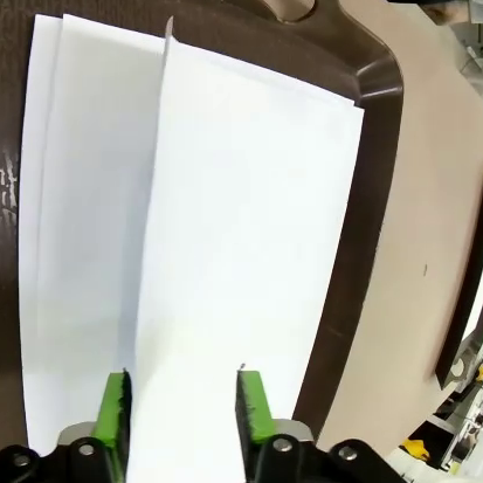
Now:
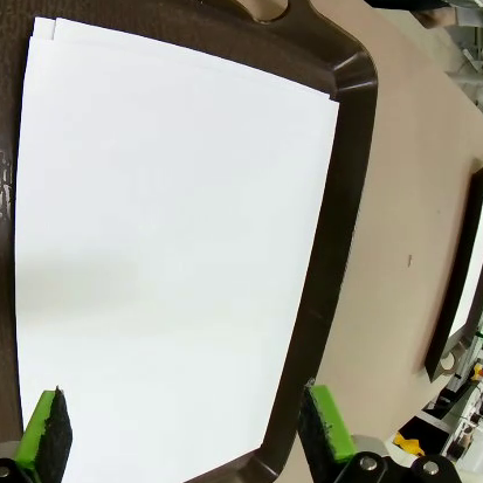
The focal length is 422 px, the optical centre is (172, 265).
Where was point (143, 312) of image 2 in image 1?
[159, 342]
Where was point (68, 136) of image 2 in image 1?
[75, 152]
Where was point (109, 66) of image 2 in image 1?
[121, 71]
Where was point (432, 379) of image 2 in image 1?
[442, 386]
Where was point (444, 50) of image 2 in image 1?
[449, 48]
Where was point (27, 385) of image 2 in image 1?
[34, 424]
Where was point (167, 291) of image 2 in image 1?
[185, 319]
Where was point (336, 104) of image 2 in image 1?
[360, 111]
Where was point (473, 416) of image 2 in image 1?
[477, 417]
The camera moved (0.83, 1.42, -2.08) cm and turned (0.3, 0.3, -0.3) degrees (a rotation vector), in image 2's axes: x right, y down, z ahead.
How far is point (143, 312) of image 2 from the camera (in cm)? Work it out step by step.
In image 1: (159, 342)
Lens distortion: small
Without the rotation = (159, 342) rotated by (-0.3, -0.3, 0.3) degrees = (156, 344)
Disparity in y = 344 − 312 = 32 px
Pixels from centre = 344 − 265 = 79 px
Depth = (focal length × move down − pixels from centre × move ahead) / disparity = (422 × 1.42 − 79 × (-2.08)) / 32 = (599.24 − (-164.32)) / 32 = 763.56 / 32 = 23.9 cm
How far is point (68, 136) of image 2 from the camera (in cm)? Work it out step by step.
In image 1: (75, 152)
Lens distortion: too large to triangulate
Estimated depth ≈ 18.1 cm
